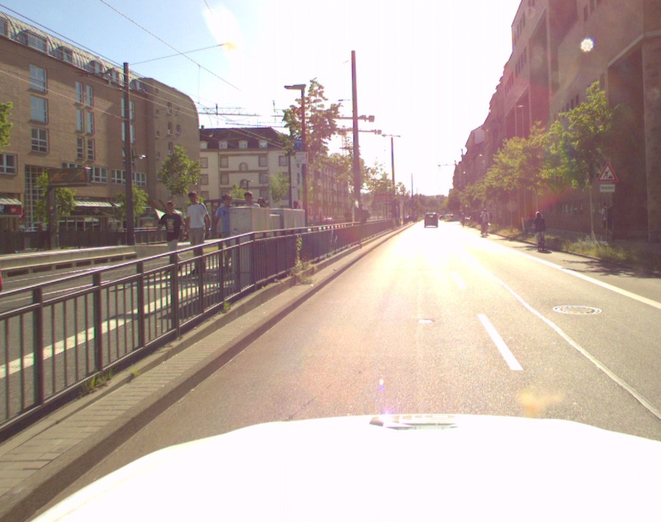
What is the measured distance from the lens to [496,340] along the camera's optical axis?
249 inches

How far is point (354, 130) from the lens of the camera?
26311 mm

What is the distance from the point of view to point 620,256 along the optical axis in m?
16.0

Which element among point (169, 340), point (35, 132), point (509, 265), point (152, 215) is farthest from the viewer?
point (152, 215)

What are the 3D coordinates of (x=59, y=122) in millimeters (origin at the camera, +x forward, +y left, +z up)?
(53860, 25373, 13240)

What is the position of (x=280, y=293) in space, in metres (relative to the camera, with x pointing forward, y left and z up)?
(10.19, 0.85, -0.57)

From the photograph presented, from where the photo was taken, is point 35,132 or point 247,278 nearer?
point 247,278

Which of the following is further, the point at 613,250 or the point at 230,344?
the point at 613,250

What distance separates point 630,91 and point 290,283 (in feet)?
71.3

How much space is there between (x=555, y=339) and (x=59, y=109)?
57420mm

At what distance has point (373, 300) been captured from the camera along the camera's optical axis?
996cm

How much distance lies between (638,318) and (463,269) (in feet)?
24.3

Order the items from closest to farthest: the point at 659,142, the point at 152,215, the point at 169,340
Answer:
1. the point at 169,340
2. the point at 659,142
3. the point at 152,215

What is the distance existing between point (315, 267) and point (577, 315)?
274 inches

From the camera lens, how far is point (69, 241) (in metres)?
25.2

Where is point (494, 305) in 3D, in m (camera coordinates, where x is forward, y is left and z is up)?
(8.97, -2.89, -0.76)

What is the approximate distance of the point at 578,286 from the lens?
1087cm

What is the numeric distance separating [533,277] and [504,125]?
2137 inches

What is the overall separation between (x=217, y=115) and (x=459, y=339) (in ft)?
78.2

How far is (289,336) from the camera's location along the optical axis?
7080 mm

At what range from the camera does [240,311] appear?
26.0 feet

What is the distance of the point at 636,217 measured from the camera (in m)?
24.0
